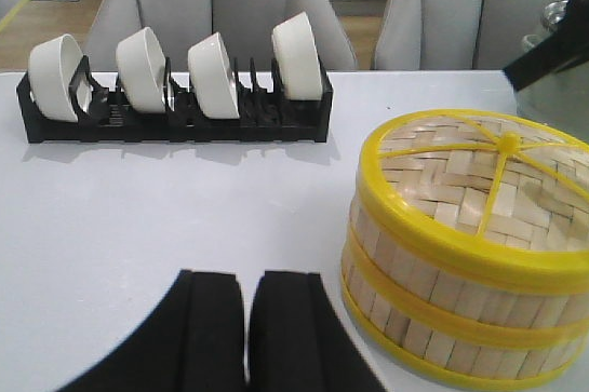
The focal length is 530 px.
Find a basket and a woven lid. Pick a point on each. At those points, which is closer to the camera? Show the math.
Basket: pixel (467, 260), depth: about 36.0 cm
Woven lid: pixel (486, 192), depth: about 39.6 cm
Compare the depths: 36.0 < 39.6
Closer to the camera: basket
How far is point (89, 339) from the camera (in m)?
0.461
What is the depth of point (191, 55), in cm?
68.7
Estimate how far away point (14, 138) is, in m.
0.718
